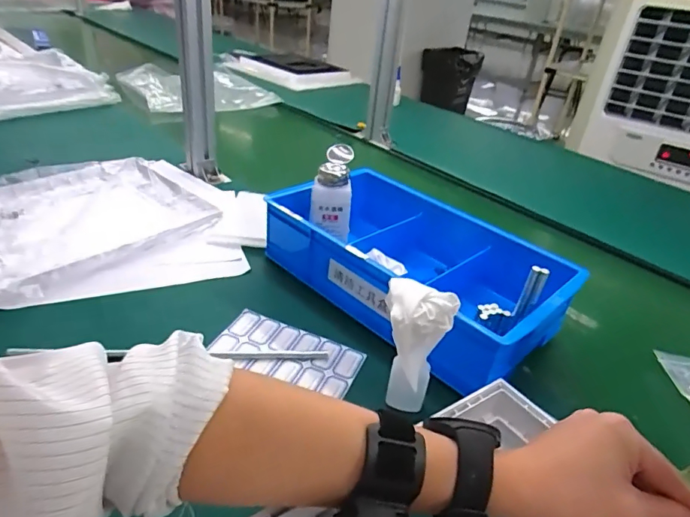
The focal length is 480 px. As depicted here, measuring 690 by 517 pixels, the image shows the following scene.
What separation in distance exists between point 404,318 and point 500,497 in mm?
137

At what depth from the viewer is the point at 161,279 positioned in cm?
57.1

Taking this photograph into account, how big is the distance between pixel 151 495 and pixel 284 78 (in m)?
1.360

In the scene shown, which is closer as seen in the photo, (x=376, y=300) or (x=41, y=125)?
(x=376, y=300)

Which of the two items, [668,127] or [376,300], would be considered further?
[668,127]

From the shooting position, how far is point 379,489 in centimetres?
26.7

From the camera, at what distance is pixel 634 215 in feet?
3.990

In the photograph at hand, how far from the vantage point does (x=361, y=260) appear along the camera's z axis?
501 millimetres

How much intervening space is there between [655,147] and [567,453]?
1110 millimetres

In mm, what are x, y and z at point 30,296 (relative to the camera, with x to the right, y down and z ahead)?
(-339, 41, 515)

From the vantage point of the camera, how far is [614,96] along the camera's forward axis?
116.7 centimetres

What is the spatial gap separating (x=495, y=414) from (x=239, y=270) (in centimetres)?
35.3

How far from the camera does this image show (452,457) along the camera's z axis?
0.280 meters

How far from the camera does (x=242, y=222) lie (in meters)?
0.681

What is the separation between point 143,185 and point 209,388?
0.587 meters

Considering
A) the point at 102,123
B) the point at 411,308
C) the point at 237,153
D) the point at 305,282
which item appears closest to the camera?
the point at 411,308

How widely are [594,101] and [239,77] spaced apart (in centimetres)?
97.8

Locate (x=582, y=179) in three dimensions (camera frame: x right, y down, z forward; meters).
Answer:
(0.623, -0.208, 1.254)

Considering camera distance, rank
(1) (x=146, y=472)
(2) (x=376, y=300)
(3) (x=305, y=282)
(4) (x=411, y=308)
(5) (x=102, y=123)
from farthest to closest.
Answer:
(5) (x=102, y=123) → (3) (x=305, y=282) → (2) (x=376, y=300) → (4) (x=411, y=308) → (1) (x=146, y=472)

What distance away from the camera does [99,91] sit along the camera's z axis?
108.6 cm

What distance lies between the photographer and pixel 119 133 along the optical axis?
3.689ft

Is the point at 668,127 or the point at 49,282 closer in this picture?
the point at 49,282

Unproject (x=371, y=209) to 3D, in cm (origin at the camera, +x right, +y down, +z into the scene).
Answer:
(3.9, -7.2, 69.6)
